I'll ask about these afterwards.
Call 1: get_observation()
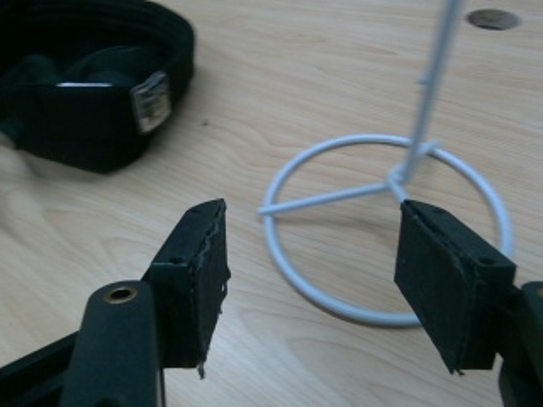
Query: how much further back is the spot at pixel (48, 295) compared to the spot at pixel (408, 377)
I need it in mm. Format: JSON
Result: {"result_mm": 45}
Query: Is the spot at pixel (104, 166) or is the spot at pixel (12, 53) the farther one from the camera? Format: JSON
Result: {"result": "spot at pixel (12, 53)"}
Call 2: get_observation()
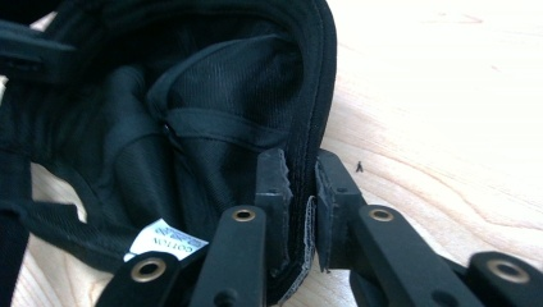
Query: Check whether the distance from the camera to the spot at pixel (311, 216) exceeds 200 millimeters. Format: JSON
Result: {"result": false}
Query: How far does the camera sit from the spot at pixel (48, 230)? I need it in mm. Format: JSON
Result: {"result_mm": 125}
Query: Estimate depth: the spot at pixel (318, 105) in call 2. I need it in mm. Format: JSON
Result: {"result_mm": 98}
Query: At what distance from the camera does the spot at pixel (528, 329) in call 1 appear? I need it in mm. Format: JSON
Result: {"result_mm": 60}
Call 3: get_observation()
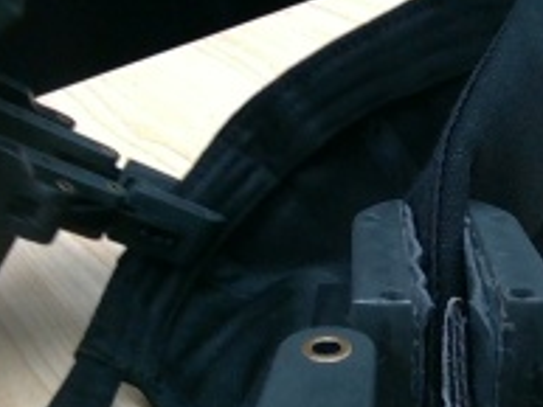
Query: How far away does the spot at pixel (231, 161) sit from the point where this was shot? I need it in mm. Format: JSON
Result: {"result_mm": 248}
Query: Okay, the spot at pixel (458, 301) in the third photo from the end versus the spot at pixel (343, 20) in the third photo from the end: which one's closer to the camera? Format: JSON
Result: {"result": "spot at pixel (458, 301) in the third photo from the end"}
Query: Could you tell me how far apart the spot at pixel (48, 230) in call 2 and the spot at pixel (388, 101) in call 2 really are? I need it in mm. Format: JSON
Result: {"result_mm": 194}
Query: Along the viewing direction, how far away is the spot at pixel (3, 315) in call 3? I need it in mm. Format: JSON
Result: {"result_mm": 280}
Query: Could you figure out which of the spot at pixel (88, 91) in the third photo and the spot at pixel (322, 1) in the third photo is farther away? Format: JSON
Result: {"result": "spot at pixel (322, 1) in the third photo"}
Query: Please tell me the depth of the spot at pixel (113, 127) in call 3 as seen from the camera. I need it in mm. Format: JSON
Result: {"result_mm": 397}
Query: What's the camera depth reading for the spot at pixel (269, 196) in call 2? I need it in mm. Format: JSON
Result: {"result_mm": 76}
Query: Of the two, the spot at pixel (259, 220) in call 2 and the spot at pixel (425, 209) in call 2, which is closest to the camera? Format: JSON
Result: {"result": "spot at pixel (259, 220) in call 2"}
